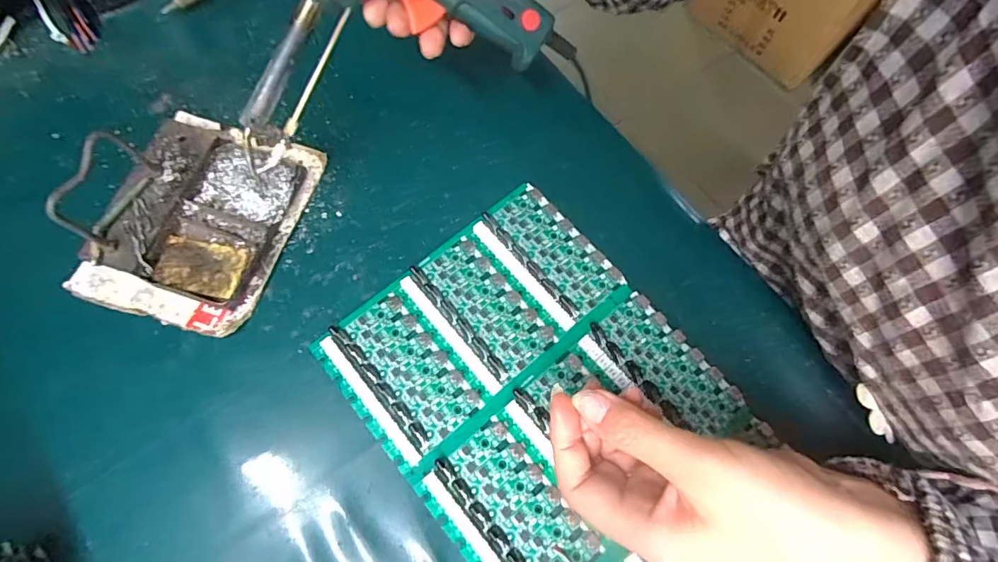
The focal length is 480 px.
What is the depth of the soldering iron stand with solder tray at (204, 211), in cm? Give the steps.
Edges: (53, 191), (280, 257)
True size ≈ 15.1 cm
Size in pixels = √((280 - 53)² + (257 - 191)²) = 236 px
Distance = focal length × true size / size in pixels = 480 × 15.1 / 236 = 30.7 cm
